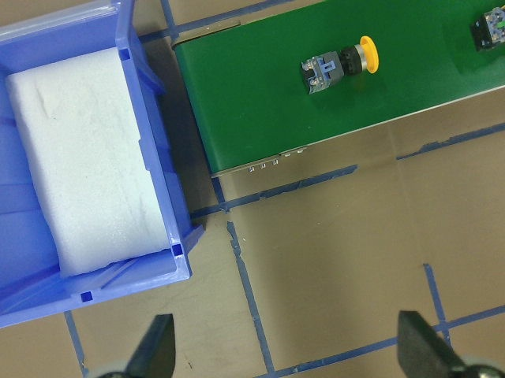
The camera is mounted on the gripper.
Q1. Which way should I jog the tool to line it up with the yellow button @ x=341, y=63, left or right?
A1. right

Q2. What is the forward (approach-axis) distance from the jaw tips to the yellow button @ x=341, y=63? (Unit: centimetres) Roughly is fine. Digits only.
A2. 27

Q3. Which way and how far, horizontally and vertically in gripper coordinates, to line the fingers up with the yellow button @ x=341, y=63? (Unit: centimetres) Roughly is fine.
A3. 8 to the right, then 17 up

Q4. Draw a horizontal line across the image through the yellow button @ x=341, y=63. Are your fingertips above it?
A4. no

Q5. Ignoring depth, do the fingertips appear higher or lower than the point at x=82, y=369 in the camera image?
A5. higher

